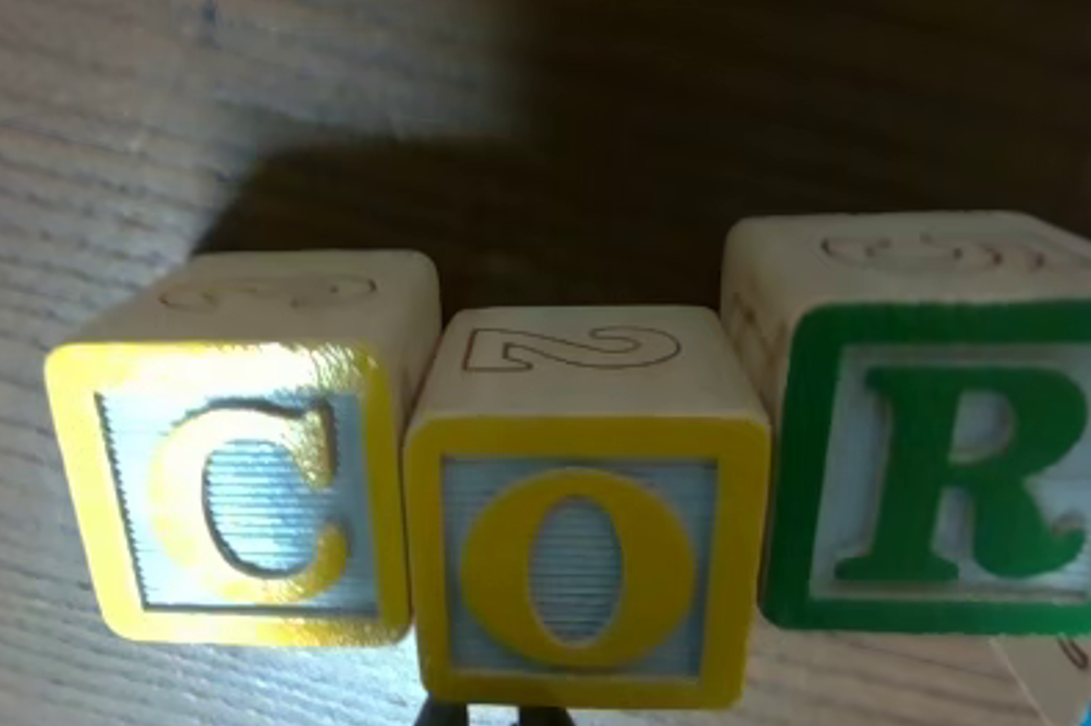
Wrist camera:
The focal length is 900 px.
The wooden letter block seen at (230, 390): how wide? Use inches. About 1 inch, judging by the image.
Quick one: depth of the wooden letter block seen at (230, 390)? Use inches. Maybe 3 inches.
